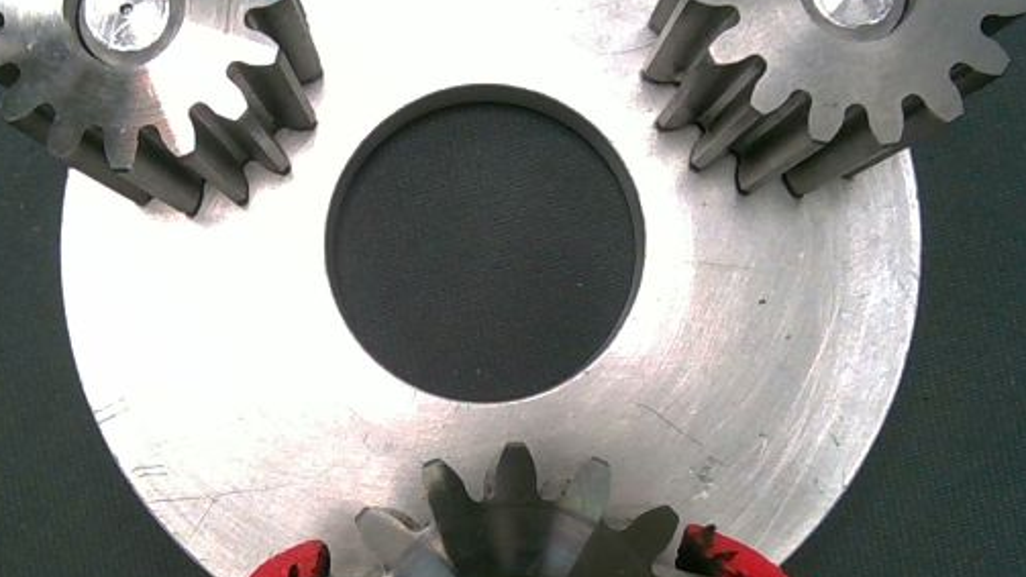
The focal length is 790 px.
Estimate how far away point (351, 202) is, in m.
0.133
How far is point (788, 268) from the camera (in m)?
0.126
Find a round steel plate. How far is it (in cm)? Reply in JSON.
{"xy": [735, 400], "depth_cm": 12.6}
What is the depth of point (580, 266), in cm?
13.2
